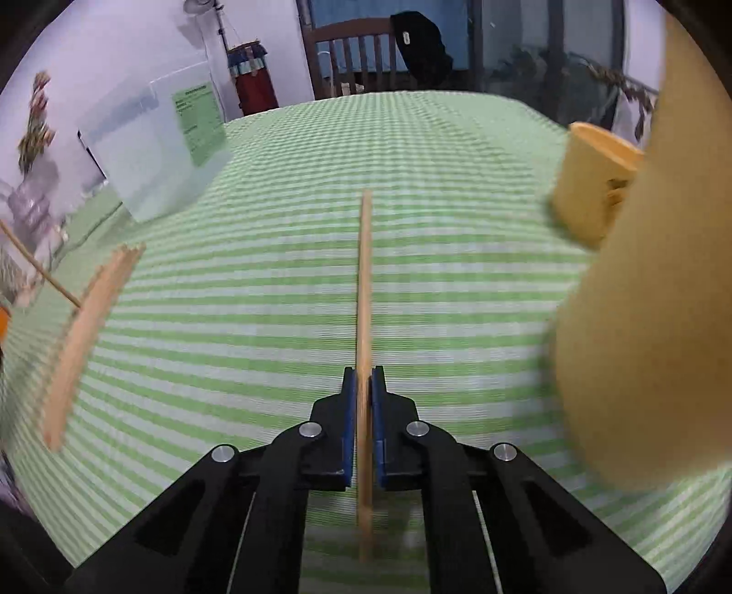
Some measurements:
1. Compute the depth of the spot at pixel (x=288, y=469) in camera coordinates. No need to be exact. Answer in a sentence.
That's 6 centimetres.
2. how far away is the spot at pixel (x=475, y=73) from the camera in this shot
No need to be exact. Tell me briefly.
About 134 centimetres.
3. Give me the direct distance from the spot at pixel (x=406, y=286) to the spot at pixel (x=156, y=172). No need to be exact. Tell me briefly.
About 30 centimetres, straight-line.
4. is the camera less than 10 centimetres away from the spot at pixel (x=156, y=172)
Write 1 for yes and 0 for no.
0
